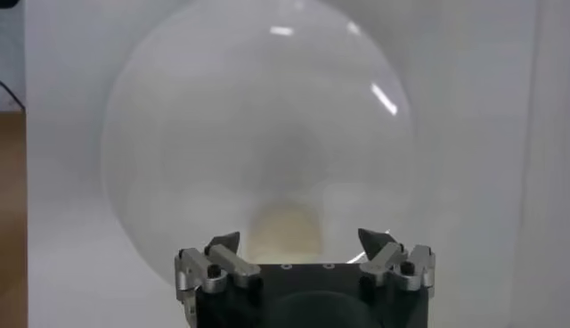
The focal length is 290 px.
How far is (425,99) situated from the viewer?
0.361 meters

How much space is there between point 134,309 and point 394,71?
1.254 ft

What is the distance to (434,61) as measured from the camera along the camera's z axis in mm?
360

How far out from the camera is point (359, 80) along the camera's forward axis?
31.7cm

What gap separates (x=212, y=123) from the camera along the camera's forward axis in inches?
11.42

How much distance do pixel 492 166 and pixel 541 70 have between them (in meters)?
0.152

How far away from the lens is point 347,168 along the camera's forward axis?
0.332m

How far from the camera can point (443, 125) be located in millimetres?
371

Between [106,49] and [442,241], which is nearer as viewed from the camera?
[106,49]

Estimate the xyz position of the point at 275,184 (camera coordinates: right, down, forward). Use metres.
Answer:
(-0.012, 0.015, 0.312)

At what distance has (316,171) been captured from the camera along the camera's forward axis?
0.324 m

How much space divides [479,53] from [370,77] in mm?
179

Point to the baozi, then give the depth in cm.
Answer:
[285,233], 31.6 cm

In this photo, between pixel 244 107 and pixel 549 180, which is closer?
pixel 244 107

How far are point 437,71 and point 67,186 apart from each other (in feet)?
1.389

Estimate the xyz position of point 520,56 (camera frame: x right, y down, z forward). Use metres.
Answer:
(0.318, -0.153, 0.395)

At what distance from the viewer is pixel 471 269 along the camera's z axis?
40.3 centimetres
